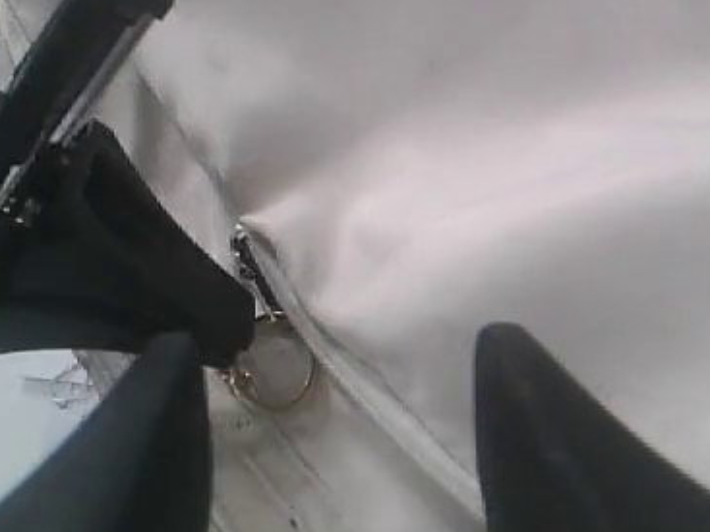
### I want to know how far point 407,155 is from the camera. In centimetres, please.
31.0 centimetres

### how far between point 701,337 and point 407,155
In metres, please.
0.107 metres

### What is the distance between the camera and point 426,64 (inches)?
12.4 inches

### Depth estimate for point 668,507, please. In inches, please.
3.3 inches

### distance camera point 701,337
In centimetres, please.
25.1 centimetres

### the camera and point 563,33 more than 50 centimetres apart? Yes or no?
No

